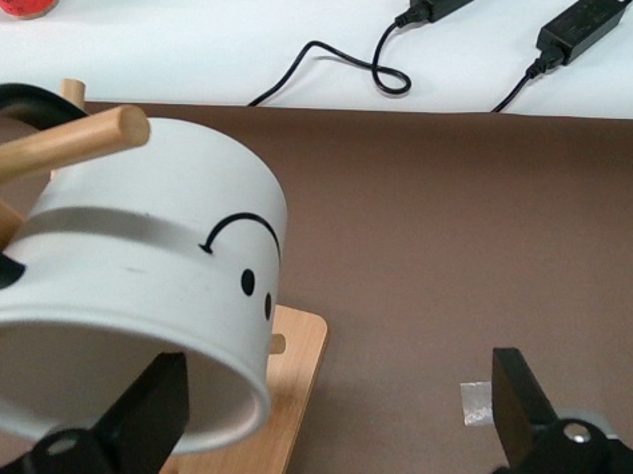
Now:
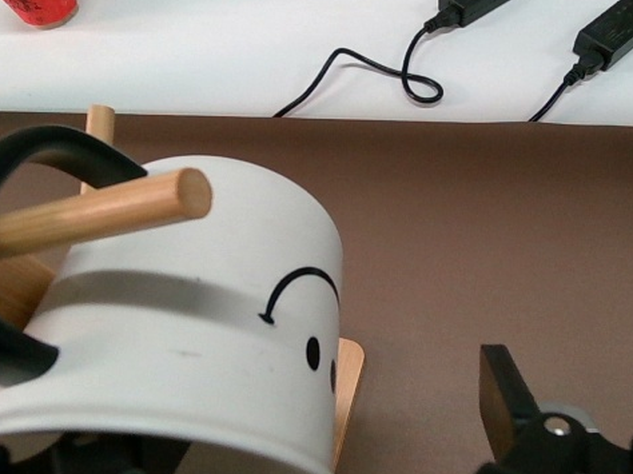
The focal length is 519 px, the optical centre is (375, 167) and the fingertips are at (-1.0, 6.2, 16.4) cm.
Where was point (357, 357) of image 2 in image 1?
[320, 329]
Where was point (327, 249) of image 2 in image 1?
[269, 201]
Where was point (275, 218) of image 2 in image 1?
[219, 170]
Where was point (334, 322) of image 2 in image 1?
[273, 263]
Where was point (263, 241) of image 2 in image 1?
[207, 187]
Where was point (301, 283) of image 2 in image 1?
[240, 225]
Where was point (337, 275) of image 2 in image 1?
[278, 226]
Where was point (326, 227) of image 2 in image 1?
[269, 183]
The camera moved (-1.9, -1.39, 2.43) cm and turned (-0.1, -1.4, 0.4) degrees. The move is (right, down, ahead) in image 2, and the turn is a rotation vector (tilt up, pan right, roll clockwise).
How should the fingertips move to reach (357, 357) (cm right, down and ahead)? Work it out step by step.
In image 1: (320, 329)
Lens distortion: small
With the camera's turn undone = (320, 329) rotated by (0.1, 1.4, -0.4) degrees = (334, 328)
Parallax in y = 328 - 357 = -29 px
Pixels from centre = 328 - 167 = 161 px
Depth = (focal length * move down - pixels from centre * move ahead) / parallax = (519 * (-1.39) - 161 * 2.43) / (-29) = (-721.41 - 391.23) / (-29) = -1112.64 / (-29) = 38.4 cm
Right of the camera = (x - centre x) * depth / focal length = (357 - 375) * 38.4 / 519 = -1.3 cm
Down from the camera = (y - centre y) * depth / focal length = (357 - 167) * 38.4 / 519 = 14.1 cm
From the fingertips = (right, down, depth) - fingertips = (-1.3, 14.1, 38.4) - (-1.0, 6.2, 16.4) = (-0.3, 7.9, 22.0) cm
Between the fingers? no
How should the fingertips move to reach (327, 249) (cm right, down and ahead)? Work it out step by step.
In image 1: (269, 201)
Lens distortion: small
With the camera's turn undone = (269, 201) rotated by (0.1, 1.4, -0.4) degrees = (282, 201)
Parallax in y = 201 - 249 = -48 px
Pixels from centre = 201 - 167 = 34 px
Depth = (focal length * move down - pixels from centre * move ahead) / parallax = (519 * (-1.39) - 34 * 2.43) / (-48) = (-721.41 - 82.62) / (-48) = -804.03 / (-48) = 16.8 cm
Right of the camera = (x - centre x) * depth / focal length = (327 - 375) * 16.8 / 519 = -1.6 cm
Down from the camera = (y - centre y) * depth / focal length = (249 - 167) * 16.8 / 519 = 2.7 cm
From the fingertips = (right, down, depth) - fingertips = (-1.6, 2.7, 16.8) - (-1.0, 6.2, 16.4) = (-0.6, -3.5, 0.4) cm
Between the fingers? no
